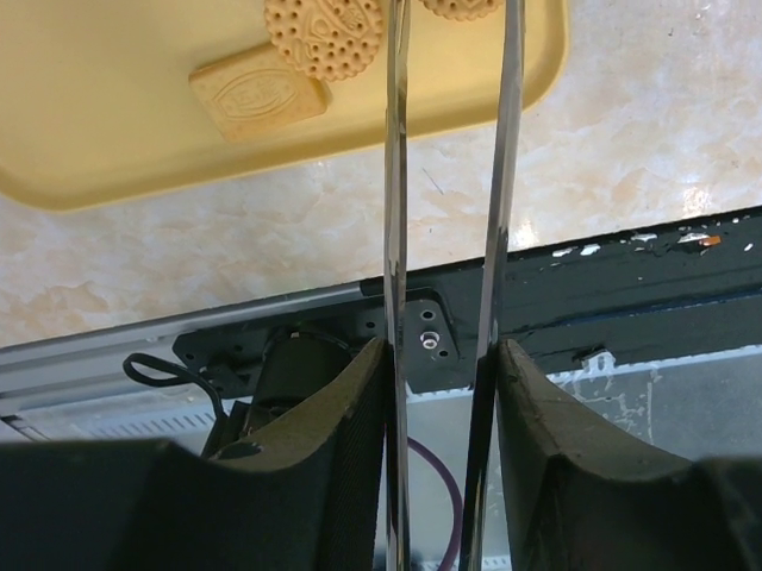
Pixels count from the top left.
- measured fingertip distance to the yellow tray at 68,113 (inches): 9.4
